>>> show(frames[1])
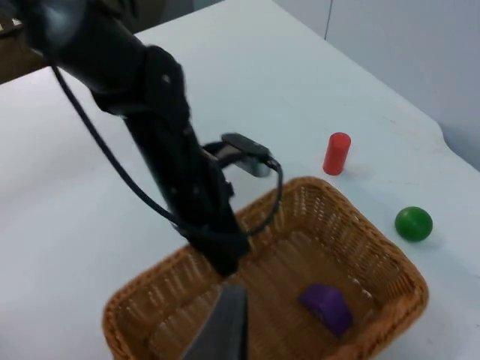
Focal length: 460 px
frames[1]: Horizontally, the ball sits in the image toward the right.
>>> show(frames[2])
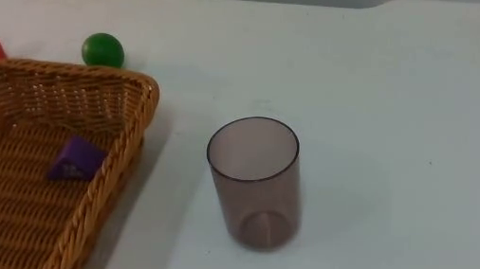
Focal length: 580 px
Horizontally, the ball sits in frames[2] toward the left.
